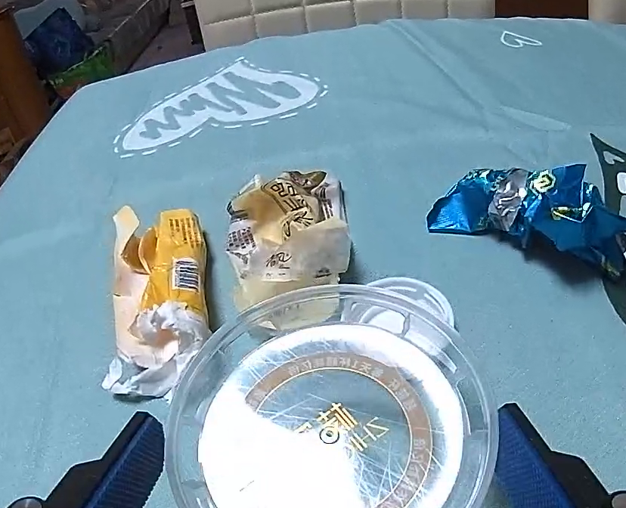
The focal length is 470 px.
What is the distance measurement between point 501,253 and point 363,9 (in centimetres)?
48.0

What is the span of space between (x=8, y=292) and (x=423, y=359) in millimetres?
232

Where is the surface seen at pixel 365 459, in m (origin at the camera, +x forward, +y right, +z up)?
(0.110, 0.013, -0.052)

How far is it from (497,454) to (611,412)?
0.063 meters

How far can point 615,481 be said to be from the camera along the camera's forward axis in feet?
0.371

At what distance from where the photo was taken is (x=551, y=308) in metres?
0.168

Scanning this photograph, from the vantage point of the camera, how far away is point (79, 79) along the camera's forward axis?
2.140 m

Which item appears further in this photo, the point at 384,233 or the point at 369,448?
the point at 384,233

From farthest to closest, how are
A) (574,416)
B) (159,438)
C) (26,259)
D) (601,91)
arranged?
1. (601,91)
2. (26,259)
3. (574,416)
4. (159,438)

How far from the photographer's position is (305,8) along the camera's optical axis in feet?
1.784

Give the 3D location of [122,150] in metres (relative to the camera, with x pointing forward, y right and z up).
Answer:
(0.325, -0.144, 0.079)

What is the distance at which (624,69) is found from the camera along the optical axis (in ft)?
1.098

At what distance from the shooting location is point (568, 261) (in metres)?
0.183

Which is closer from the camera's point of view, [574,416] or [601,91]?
[574,416]

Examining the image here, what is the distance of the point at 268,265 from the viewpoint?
0.181 metres

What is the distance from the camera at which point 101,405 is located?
16.6cm

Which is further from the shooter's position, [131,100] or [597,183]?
[131,100]

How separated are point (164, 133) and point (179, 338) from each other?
0.221 m

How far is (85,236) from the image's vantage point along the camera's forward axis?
9.91 inches

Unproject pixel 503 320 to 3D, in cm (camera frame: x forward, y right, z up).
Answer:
(16.8, 7.3, -2.5)

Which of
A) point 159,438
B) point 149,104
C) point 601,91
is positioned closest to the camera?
point 159,438

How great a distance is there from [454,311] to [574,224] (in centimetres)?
5.8

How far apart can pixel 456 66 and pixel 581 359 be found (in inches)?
10.96
